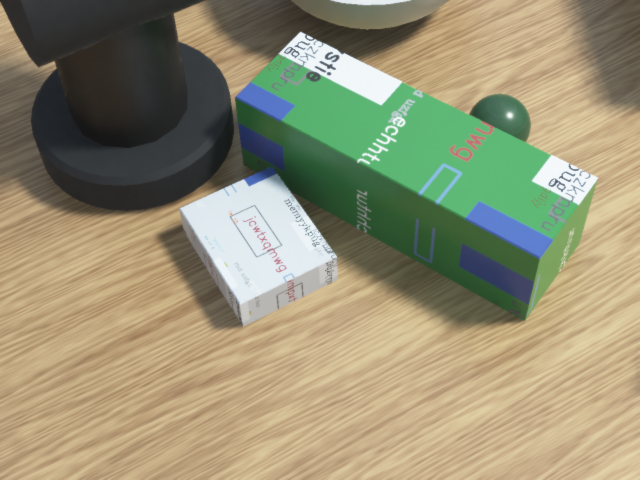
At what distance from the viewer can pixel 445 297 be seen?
2.303 feet

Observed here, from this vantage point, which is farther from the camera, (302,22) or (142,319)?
(302,22)

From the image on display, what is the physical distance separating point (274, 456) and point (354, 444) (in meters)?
0.047

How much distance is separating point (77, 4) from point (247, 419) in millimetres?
254

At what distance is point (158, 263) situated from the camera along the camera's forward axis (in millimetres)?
723

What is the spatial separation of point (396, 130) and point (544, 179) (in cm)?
9.5

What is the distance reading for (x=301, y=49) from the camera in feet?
2.405

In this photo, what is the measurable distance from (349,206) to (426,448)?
166mm

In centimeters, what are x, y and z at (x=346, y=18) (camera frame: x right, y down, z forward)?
(1.9, -15.5, 78.6)

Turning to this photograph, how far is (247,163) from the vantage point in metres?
0.762

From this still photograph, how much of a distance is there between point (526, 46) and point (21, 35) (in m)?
0.369

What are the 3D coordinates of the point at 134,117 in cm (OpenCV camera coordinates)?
(-11.8, -7.8, 71.3)

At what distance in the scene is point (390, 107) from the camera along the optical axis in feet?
2.303

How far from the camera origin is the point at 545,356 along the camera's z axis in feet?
2.218

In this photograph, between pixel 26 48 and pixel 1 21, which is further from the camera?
pixel 1 21

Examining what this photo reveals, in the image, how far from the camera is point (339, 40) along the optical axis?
0.834m

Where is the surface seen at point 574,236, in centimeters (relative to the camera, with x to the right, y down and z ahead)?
(15.8, -0.2, 69.4)

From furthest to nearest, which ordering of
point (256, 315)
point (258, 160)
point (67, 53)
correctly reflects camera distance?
1. point (258, 160)
2. point (256, 315)
3. point (67, 53)

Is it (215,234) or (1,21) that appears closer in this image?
(215,234)

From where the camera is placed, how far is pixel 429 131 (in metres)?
0.690

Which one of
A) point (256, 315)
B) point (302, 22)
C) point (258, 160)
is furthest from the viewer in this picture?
point (302, 22)

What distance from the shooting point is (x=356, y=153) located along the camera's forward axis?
68.1cm

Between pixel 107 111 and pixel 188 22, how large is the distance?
0.170 metres
